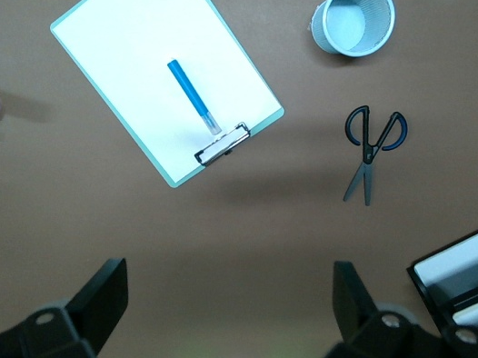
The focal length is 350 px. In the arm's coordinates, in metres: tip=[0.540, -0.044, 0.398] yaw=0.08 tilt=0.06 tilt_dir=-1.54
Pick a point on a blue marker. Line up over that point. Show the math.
Blue marker: at (174, 67)
Going straight down, the gripper lands at: (247, 136)
Gap right in the image: about -0.106 m
Gap up in the image: about 0.107 m
Image right, in the arm's axes = (cos(yaw), sin(yaw)) = (cos(0.08), sin(0.08)) = (0.997, 0.080)
Image up, in the arm's axes = (-sin(yaw), cos(yaw)) = (-0.080, 0.997)
Move = gap right * image right + gap up * image up = -0.106 * (0.997, 0.080) + 0.107 * (-0.080, 0.997) = (-0.114, 0.098) m
Target = tip + move = (0.540, -0.044) + (-0.114, 0.098) = (0.426, 0.054) m
Length of the move = sqrt((-0.114)^2 + 0.098^2) = 0.150 m
Lined up before the move (within 0.02 m)? 0.150 >= 0.02, so no
